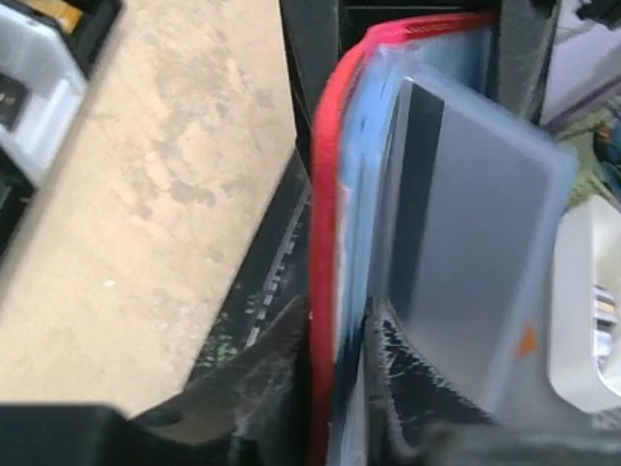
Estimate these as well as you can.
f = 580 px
Question: How far is the surface at [605, 96] from me, looking through this camera in inches? Roughly is fine.
Answer: About 32 in

Question: I need to know which is nearer the camera, the surface at [96, 465] or the surface at [506, 276].
Answer: The surface at [96, 465]

Question: How far off is the surface at [72, 156] from whoever took this picture in inches? Roughly is fine.
Answer: About 22 in

Question: Which is closer to the camera if you compare the surface at [548, 107] and the surface at [618, 3]?
Answer: The surface at [618, 3]

Question: What's the 3D distance the surface at [605, 96] to the surface at [72, 156] in inches? Roughly is fine.
Answer: About 28 in

Question: From the viewpoint of this shot, is the surface at [75, 63] under 40 in away?
Answer: Yes

Question: What distance separates the surface at [506, 276] from the surface at [618, 3] in inches? Roughly is fine.
Answer: About 18 in

